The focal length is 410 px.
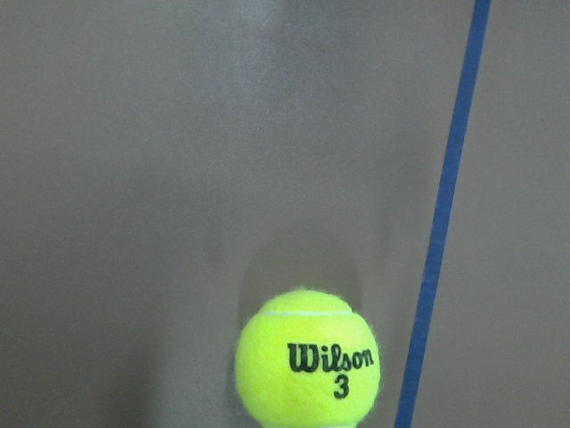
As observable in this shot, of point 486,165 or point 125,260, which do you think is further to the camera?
point 486,165

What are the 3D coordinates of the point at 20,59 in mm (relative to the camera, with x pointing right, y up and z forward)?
(-136, 79, 211)

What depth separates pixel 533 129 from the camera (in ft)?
0.82

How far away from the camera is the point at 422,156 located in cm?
24.1

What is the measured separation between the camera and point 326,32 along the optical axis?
232mm

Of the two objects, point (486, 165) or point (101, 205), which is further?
point (486, 165)

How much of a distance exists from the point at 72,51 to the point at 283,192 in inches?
5.23

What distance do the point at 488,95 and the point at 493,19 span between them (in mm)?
46

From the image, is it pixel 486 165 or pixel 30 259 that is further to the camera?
pixel 486 165

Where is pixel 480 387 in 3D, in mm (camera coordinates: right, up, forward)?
(117, -105, 248)

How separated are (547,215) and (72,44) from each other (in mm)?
289

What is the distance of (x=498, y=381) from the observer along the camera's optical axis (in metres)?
0.25

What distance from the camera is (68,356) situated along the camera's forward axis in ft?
0.71

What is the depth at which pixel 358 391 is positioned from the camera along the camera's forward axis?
17.3 cm

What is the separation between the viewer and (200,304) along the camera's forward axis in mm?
225

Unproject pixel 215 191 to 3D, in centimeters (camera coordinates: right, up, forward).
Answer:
(-3.9, 1.2, 22.5)

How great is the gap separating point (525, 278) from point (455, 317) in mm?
50

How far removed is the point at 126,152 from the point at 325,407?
0.16m

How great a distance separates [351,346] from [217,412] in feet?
0.32

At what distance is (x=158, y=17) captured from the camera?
0.721 feet

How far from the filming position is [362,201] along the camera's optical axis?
0.775 feet
